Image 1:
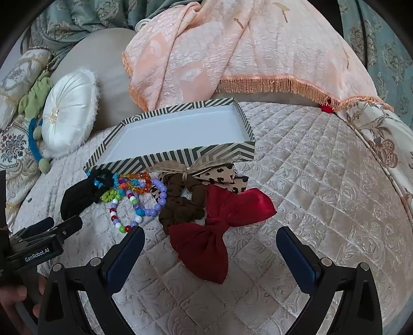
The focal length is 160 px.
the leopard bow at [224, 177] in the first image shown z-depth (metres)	0.18
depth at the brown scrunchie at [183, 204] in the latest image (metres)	0.18
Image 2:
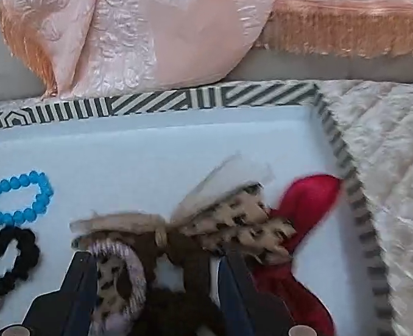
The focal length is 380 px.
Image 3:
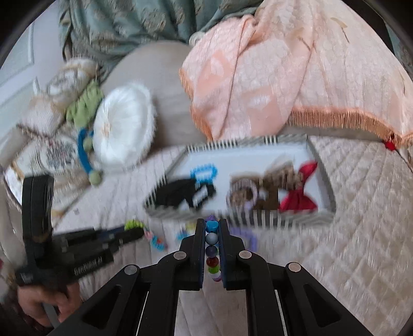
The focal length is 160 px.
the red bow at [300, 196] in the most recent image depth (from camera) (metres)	0.21
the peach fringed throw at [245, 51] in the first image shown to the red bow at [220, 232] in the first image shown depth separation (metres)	0.18
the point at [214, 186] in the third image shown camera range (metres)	0.31
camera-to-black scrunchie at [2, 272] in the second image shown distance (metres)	0.22
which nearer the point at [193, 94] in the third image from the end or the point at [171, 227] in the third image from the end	point at [171, 227] in the third image from the end
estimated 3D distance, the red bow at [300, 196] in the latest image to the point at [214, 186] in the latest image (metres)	0.16
